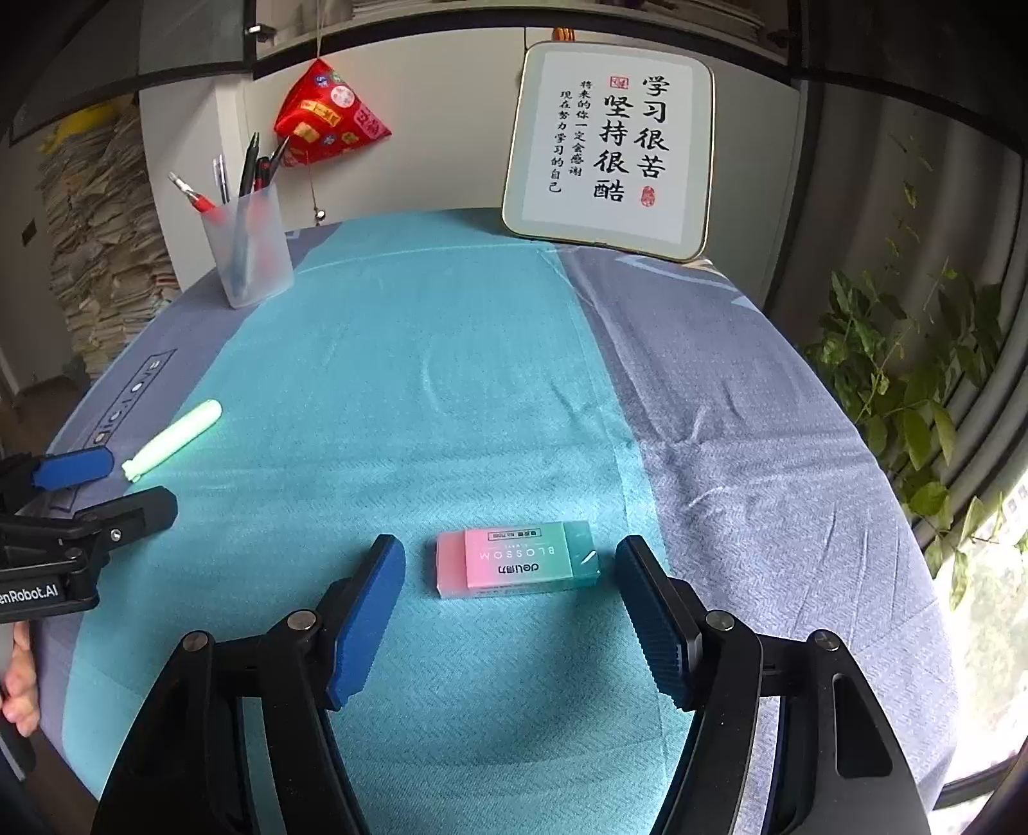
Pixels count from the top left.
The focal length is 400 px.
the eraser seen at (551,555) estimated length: 4.8 cm
